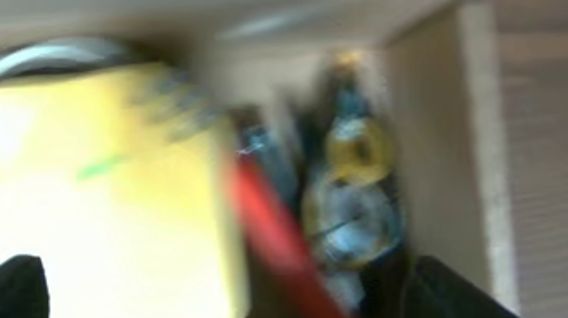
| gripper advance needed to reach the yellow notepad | 6.2 cm |
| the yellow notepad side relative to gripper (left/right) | Left |
